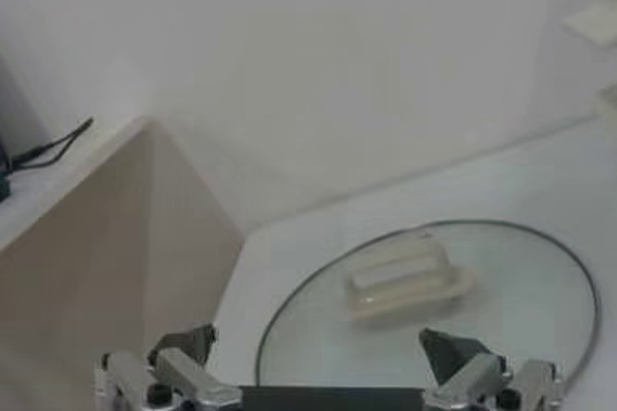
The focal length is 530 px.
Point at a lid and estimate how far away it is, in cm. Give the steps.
Position in the image: (355, 323)
Opposite edges: (282, 304), (598, 304)
Size in the image = 598 - 282 = 316 px
True size ≈ 28.0 cm
Distance = focal length · true size / size in the image = 530 · 28.0 / 316 = 47.0 cm
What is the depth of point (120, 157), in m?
0.722
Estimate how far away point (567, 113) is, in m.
0.617
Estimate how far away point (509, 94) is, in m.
0.617
